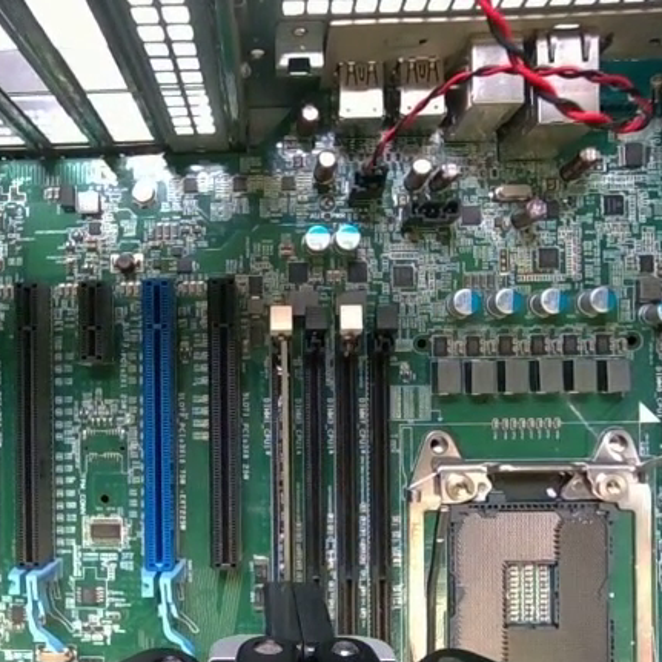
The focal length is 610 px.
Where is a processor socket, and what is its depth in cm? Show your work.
Location: (530, 593)
Edge pixels: (407, 576), (653, 572)
Size in pixels = √((653 - 407)² + (576 - 572)²) = 246 px
Actual size ≈ 7.7 cm
Distance = focal length × actual size / size in pixels = 610 × 7.7 / 246 = 19.1 cm
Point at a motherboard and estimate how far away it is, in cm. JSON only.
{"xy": [109, 507], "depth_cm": 19.7}
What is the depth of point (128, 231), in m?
0.198
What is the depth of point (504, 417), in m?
0.191
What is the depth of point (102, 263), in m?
0.198
